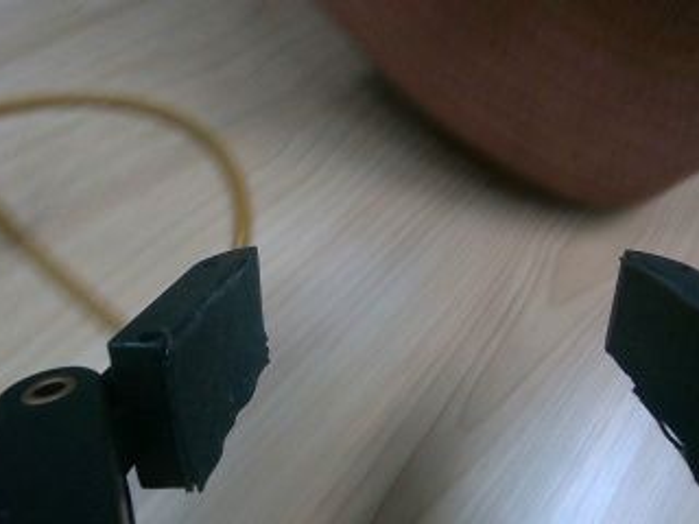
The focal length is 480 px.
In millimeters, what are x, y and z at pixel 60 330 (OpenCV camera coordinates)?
(-96, 23, 167)

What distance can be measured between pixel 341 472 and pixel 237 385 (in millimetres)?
69

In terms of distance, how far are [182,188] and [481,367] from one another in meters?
0.138

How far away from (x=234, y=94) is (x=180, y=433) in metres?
0.198

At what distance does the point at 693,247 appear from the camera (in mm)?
184

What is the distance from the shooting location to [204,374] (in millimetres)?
75

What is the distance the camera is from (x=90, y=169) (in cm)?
20.8

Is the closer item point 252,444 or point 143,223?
point 252,444

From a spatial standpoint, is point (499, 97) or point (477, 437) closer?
point (477, 437)

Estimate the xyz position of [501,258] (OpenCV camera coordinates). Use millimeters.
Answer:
(60, -1, 182)

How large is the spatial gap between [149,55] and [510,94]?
0.602 feet

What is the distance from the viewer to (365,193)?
0.201 m

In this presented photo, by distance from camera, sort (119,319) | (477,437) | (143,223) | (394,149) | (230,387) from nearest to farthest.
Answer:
(230,387), (477,437), (119,319), (143,223), (394,149)

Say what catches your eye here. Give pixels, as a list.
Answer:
- wire [151,110]

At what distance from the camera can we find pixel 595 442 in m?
0.143

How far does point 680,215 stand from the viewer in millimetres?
193

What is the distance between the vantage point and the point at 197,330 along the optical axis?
0.073 meters

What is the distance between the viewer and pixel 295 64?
9.78 inches
